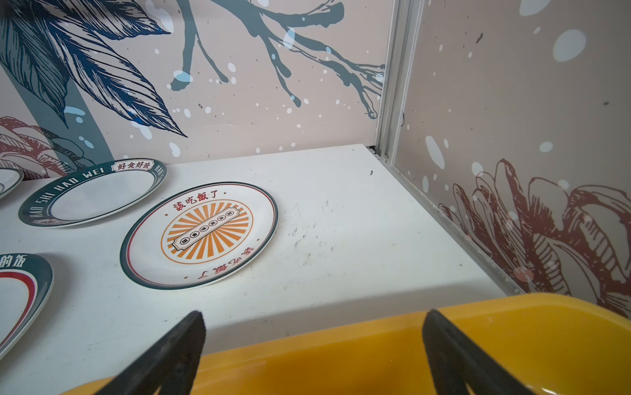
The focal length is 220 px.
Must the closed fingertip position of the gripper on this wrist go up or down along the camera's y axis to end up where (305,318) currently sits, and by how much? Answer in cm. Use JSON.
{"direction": "down", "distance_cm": 5.7}

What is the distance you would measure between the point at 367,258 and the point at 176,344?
8.42 inches

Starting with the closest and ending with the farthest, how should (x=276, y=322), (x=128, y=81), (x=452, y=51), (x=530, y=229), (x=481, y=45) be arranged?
(x=276, y=322)
(x=530, y=229)
(x=481, y=45)
(x=452, y=51)
(x=128, y=81)

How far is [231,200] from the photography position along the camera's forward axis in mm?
344

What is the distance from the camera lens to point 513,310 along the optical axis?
0.444ft

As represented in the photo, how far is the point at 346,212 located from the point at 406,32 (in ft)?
1.09

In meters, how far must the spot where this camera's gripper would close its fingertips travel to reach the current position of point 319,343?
0.04

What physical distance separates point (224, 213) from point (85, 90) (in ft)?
1.08

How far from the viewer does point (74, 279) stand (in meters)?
0.24

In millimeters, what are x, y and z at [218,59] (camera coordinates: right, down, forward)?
(-172, -226, 396)

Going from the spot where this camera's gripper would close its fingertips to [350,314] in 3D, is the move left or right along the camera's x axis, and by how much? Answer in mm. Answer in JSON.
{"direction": "right", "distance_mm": 34}

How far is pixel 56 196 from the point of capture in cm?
34.7

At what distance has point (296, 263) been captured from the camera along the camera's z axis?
0.831 ft

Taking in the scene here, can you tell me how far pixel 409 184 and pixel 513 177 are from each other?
0.680 feet

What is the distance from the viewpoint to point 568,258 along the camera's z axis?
22.3cm

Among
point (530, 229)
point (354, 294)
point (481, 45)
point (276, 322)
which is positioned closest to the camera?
point (276, 322)

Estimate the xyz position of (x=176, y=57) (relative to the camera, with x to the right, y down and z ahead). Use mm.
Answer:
(-239, -222, 382)

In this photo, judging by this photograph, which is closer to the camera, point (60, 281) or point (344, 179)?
point (60, 281)

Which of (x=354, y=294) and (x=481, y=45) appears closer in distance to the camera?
(x=354, y=294)

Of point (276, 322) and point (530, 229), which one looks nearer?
point (276, 322)

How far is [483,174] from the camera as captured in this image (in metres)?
0.30

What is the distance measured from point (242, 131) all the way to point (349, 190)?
0.26 meters

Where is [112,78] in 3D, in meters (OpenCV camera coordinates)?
(-0.346, -0.185, 0.378)

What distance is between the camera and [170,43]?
372mm

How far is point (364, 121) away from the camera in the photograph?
1.666 feet

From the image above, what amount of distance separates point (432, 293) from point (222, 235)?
0.25m

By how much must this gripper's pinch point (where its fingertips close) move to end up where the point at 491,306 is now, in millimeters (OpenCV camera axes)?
(110, 14, 42)
